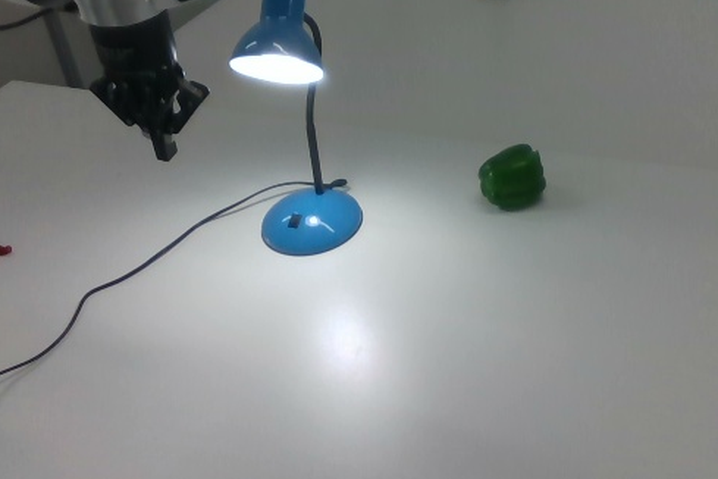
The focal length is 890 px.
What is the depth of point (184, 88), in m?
0.892
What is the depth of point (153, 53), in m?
0.856
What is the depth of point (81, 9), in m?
0.821
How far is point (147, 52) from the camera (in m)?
0.852
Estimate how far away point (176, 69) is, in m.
0.893
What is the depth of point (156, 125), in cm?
92.7
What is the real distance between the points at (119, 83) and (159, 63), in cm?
5.8
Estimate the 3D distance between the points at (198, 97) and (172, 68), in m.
0.039
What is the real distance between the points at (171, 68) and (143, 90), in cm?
3.8
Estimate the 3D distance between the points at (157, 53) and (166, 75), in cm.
2.8
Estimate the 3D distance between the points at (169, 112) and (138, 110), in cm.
3.4
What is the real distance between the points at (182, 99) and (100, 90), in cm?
9.4
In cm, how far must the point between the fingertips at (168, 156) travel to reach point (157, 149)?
2.1
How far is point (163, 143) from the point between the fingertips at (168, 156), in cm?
2.8
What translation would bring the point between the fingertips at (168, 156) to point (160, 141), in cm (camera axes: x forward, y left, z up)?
-2.7, 0.1, 1.5
